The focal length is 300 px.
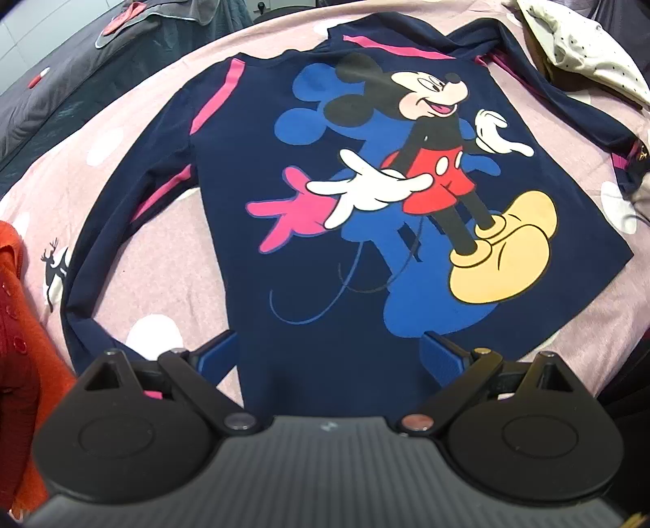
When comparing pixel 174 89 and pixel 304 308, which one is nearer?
pixel 304 308

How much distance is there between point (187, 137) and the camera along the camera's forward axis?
287mm

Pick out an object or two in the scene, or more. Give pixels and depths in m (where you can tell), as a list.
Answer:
- cream dotted garment [585,45]
- orange-red knit garment [20,325]
- navy long-sleeve shirt [358,163]: 0.266 m
- pink dotted bedspread [171,252]: 0.244 m

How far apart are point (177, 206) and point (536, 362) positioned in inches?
11.64

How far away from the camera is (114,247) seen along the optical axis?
243 millimetres

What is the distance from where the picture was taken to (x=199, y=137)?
28.3cm

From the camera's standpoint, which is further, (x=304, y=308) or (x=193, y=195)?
(x=193, y=195)

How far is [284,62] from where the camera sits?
0.32 m

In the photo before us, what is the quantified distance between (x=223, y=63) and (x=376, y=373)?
425 millimetres

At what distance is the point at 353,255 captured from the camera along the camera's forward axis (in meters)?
0.23

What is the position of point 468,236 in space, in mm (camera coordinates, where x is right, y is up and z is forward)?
(117, 22, 231)

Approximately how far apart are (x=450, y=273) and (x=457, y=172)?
0.332ft

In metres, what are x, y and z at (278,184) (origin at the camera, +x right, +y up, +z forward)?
(-0.044, 0.070, 0.262)

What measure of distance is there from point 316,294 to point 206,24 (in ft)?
2.66

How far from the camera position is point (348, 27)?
35.1cm

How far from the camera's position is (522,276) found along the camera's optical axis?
21.2cm

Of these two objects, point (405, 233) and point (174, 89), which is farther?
point (174, 89)

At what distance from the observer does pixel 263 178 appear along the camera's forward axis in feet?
0.87
